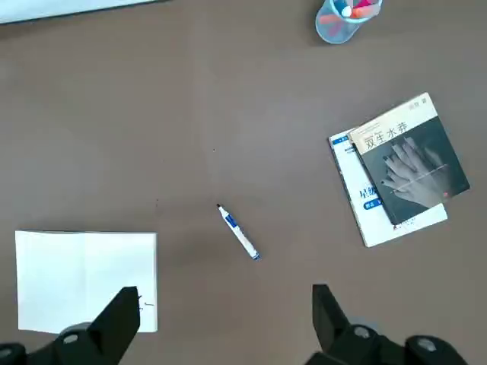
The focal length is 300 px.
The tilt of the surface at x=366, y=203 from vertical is 88°.
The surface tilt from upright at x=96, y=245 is 89°.
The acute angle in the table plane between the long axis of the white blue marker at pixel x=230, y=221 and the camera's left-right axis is 55°.
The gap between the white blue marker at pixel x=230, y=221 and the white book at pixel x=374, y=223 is 208 millimeters.
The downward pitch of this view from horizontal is 87°.
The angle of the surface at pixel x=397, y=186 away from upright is 86°.
